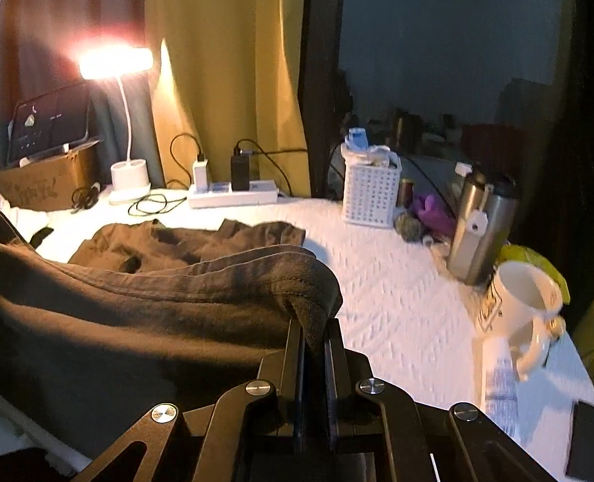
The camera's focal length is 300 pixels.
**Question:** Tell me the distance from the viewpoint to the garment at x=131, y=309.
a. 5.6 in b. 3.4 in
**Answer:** a

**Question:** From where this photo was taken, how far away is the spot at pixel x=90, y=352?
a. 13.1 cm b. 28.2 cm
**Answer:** a

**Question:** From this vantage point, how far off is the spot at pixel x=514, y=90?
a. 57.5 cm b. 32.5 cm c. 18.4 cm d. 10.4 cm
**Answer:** a

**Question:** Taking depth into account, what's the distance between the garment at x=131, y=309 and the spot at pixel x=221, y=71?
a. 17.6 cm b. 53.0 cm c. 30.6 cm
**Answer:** b

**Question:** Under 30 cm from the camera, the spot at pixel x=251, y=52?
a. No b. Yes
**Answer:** a

